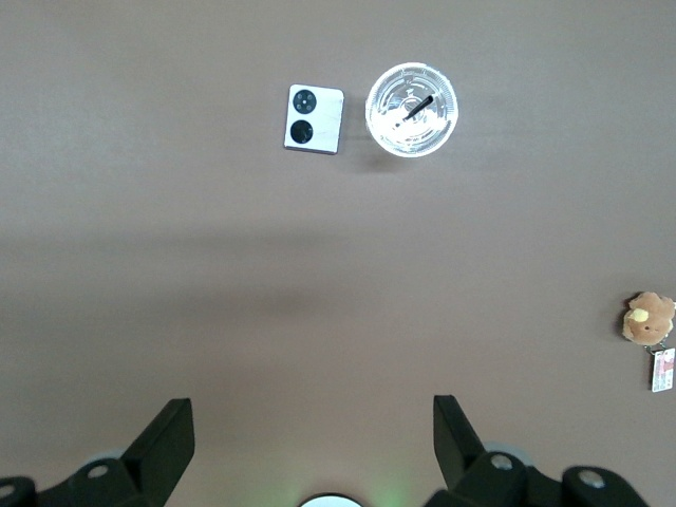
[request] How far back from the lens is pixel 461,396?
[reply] ~0.651 m
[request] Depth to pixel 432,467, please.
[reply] ~0.679 m
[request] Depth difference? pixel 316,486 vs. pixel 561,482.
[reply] ~0.593 m
